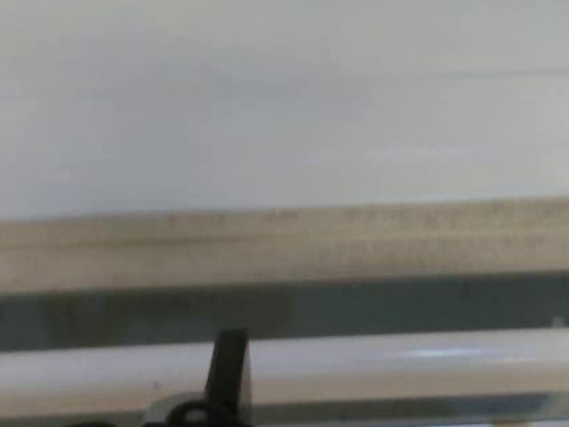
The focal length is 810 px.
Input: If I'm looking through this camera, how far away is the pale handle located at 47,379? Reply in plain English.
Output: The range from the camera to the pale handle located at 47,379 is 0.263 meters.
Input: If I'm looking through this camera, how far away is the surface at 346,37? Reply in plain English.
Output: The range from the camera to the surface at 346,37 is 0.322 meters.
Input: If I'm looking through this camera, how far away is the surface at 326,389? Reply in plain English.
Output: The range from the camera to the surface at 326,389 is 0.272 meters.
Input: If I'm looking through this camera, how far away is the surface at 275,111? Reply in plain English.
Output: The range from the camera to the surface at 275,111 is 0.303 meters.
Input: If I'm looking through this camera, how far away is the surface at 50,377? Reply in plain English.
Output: The range from the camera to the surface at 50,377 is 0.263 meters.
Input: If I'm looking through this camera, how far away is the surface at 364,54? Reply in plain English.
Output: The range from the camera to the surface at 364,54 is 0.317 meters.
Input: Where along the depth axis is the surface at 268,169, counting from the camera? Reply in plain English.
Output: The surface at 268,169 sits 0.291 meters from the camera.
